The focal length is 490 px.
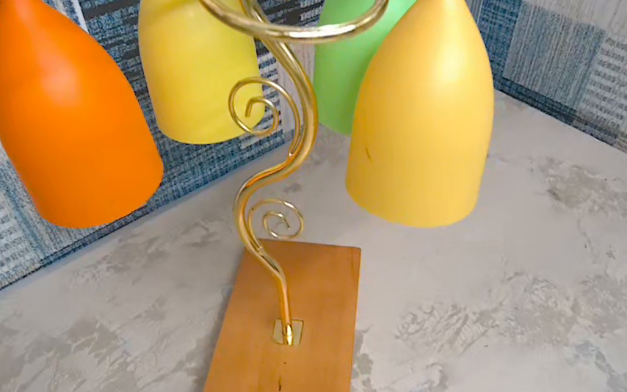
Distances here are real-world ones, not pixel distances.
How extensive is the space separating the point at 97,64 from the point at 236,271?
0.271 metres

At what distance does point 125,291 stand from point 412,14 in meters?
0.377

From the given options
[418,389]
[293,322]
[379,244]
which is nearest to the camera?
[418,389]

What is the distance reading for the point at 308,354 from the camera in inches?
16.25

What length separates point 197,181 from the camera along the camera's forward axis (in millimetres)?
646

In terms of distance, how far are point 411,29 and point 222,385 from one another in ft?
0.947

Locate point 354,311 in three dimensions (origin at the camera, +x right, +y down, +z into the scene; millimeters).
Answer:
(37, 101, 445)

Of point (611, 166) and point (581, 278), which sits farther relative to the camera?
point (611, 166)

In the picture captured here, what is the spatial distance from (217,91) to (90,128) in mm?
90

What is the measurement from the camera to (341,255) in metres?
0.497

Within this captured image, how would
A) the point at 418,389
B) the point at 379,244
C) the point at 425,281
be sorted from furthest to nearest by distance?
the point at 379,244 > the point at 425,281 > the point at 418,389

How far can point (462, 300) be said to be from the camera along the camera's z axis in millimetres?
480

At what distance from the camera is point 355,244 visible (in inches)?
21.19

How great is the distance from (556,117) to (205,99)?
63.7 cm

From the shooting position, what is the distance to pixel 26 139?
0.273m

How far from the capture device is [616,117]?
28.17 inches

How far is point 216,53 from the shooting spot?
1.098ft

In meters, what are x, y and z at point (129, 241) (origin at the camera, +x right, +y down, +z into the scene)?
(-0.203, 0.050, 0.547)

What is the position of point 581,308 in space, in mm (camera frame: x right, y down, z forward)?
(264, 105, 472)

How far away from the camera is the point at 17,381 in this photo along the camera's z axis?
1.384 feet

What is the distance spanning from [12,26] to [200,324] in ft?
0.931

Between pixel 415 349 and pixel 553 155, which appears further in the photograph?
pixel 553 155

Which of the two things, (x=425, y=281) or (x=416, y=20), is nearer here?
(x=416, y=20)
